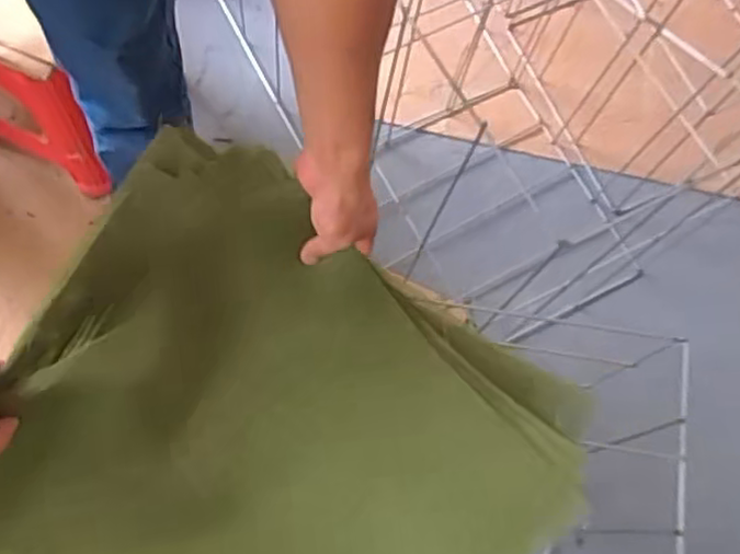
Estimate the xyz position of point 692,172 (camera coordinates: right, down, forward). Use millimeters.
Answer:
(535, -170, 1303)

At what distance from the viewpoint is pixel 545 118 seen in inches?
51.84

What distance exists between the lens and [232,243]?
0.662 meters

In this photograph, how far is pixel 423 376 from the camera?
697 mm

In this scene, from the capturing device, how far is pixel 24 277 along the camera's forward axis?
3.763 ft

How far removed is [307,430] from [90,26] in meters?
0.420

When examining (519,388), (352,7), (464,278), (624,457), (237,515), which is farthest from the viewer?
(464,278)

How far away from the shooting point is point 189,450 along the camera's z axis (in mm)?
635

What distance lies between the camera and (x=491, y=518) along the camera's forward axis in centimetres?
65.6

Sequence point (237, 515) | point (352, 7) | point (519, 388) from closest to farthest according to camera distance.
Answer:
point (352, 7), point (237, 515), point (519, 388)

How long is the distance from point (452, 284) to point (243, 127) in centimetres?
46.8

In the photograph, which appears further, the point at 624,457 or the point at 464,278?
the point at 464,278

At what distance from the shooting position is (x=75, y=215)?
3.922 feet

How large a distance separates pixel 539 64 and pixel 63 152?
813 mm

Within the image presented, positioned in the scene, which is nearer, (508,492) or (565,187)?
(508,492)

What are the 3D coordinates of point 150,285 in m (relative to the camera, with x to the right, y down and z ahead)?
(-0.198, 0.008, 0.640)

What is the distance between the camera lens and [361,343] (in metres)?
0.693

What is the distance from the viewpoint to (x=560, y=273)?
1.244 meters

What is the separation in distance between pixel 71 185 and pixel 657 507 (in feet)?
3.340

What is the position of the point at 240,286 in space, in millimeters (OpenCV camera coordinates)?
(-120, 9, 663)

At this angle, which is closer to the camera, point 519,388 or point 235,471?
point 235,471

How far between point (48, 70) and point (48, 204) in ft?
1.046

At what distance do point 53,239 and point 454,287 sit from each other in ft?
2.195
